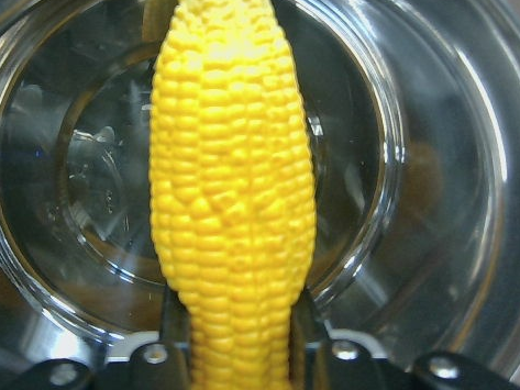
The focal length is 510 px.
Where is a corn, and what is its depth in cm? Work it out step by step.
Location: (231, 170)
Edge pixels: (150, 156), (310, 152)
Span in pixels = sqrt((310 - 150)**2 + (156 - 152)**2) = 160 px
True span ~ 4.1 cm
Depth = focal length * true span / span in pixels = 510 * 4.1 / 160 = 13.1 cm
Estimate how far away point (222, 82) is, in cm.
12.3
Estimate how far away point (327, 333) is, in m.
0.12
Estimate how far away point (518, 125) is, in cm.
17.1
